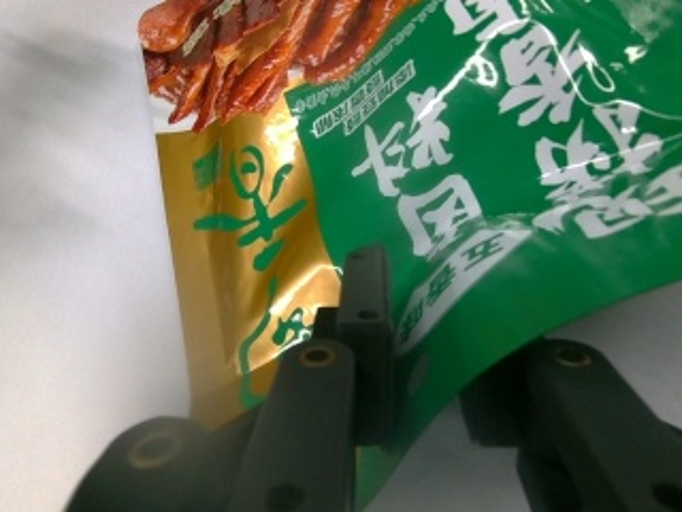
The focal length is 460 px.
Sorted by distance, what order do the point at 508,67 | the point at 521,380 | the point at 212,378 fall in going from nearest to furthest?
the point at 521,380 < the point at 508,67 < the point at 212,378

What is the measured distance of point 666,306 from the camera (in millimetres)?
94

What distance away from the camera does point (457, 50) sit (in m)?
0.104

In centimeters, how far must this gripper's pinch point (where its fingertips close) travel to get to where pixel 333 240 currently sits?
2.1

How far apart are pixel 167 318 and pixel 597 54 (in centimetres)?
13.7

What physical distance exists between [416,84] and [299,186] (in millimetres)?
41

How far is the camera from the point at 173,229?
163 millimetres

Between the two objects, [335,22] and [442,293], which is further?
[335,22]

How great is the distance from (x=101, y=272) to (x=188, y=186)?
45mm

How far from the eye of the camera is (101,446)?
14.5 cm

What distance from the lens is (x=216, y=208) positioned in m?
0.150

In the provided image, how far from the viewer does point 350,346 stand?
0.074 meters

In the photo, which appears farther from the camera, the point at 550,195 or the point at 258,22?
the point at 258,22

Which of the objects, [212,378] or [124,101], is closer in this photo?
[212,378]

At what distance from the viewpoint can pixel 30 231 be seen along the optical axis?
0.653 ft

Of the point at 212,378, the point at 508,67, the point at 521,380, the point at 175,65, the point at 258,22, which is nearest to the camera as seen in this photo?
the point at 521,380

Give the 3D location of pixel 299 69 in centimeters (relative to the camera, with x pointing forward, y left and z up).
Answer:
(14.8, 1.3, 5.9)

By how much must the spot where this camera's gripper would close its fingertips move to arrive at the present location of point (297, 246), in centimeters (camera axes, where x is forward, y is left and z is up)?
(0.8, 2.8, 0.9)

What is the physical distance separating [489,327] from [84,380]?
0.460 ft

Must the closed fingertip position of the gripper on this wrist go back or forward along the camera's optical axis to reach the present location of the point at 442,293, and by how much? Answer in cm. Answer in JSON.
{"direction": "back", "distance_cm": 2.7}

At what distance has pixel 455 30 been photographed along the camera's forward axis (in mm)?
106

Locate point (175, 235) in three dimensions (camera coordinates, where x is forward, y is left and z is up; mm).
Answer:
(162, 56, 7)

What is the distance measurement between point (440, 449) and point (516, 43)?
91 mm

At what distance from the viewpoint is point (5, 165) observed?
22.6 cm

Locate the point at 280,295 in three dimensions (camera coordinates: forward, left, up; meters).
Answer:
(0.116, 0.015, -0.010)

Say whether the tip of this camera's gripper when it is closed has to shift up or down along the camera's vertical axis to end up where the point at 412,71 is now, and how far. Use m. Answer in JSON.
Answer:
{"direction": "up", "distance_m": 0.052}

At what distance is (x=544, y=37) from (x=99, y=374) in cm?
16.0
